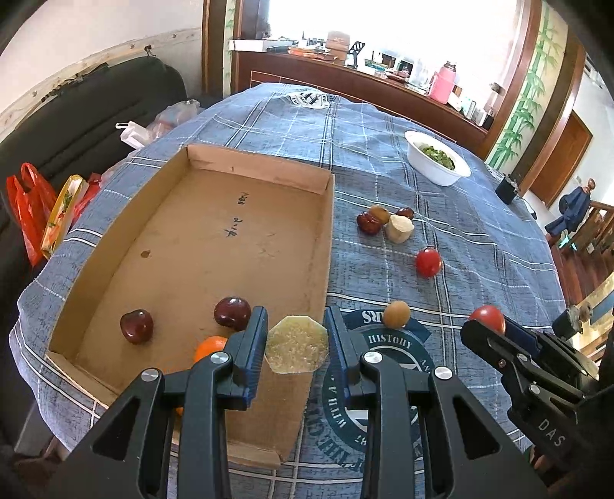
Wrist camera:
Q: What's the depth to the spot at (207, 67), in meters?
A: 1.00 meters
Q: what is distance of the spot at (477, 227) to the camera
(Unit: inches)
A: 12 inches
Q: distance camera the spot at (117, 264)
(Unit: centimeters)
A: 19 centimeters
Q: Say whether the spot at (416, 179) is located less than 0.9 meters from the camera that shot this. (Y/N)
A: Y
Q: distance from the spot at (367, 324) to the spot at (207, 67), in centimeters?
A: 150 centimeters
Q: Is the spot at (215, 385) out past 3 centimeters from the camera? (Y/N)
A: Y
